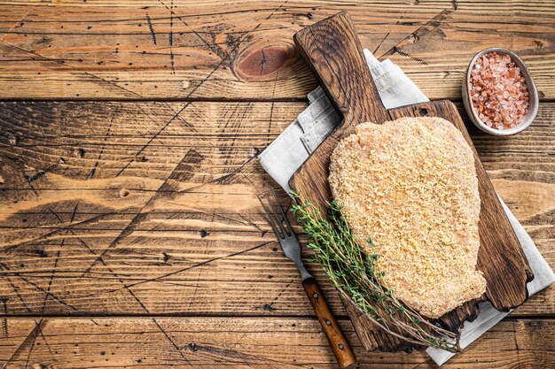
Q1. dist the raw breaded cutlet @ (414, 208) to the thyme sprig @ (364, 277)?
A1. 85 mm.

Q2. Measure the wooden cutting board @ (366, 107) for me, longest side.
A2. 349 mm.

Q3. Planning a pinch grasp: is the raw breaded cutlet @ (414, 208) narrower than the 250 mm finger gap?
A3. Yes.

Q4. Could you tell me the width of the wooden cutting board @ (366, 107)?
A4. 166 mm.

Q5. Length of the thyme sprig @ (364, 277) (longest side)?
A5. 222 mm.

Q6. Hey, how wide's the thyme sprig @ (364, 277)?
A6. 51 mm.

Q7. Distance of the thyme sprig @ (364, 277) from the lens?
A7. 705 mm.

